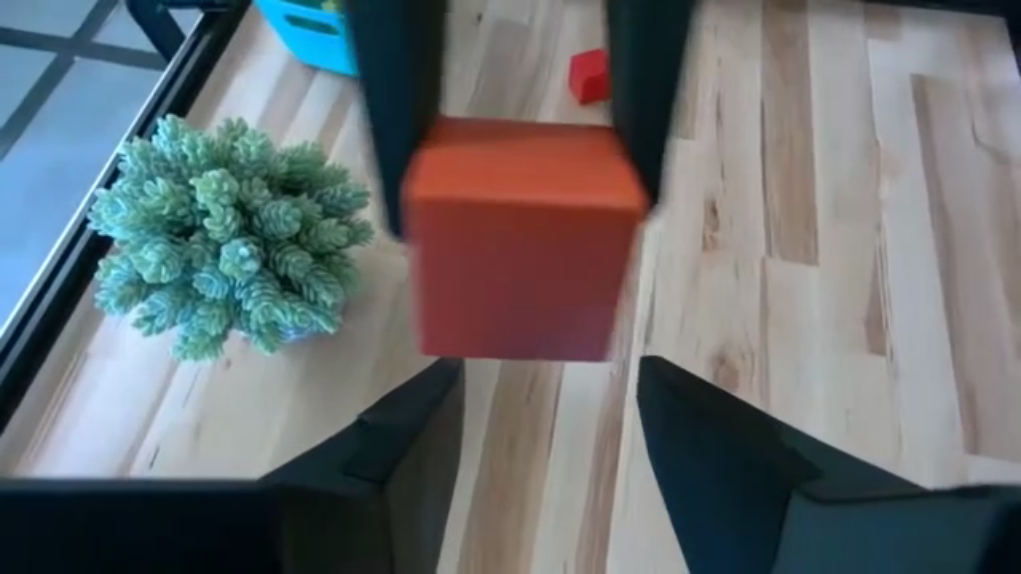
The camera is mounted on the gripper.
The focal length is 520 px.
the red bar block at [527, 204], width
[cm] Round it. Answer in JSON. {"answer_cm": 3}
Estimate the distance between the camera and the red bar block at [527, 204]. [cm] Round it. Answer in JSON. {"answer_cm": 7}
